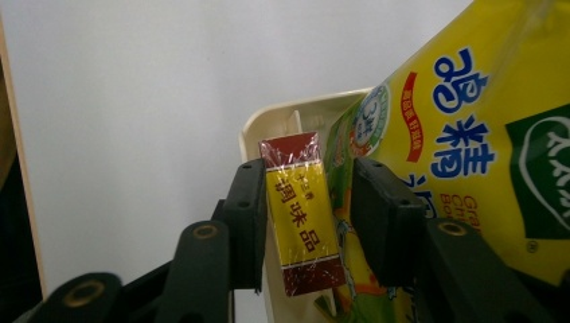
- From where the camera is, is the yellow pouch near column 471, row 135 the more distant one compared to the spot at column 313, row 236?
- nope
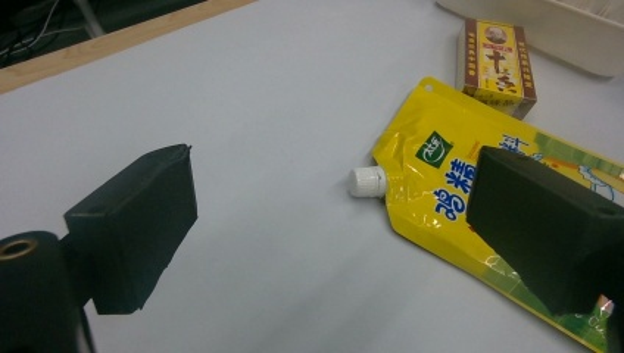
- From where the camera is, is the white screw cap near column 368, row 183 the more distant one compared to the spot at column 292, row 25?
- nope
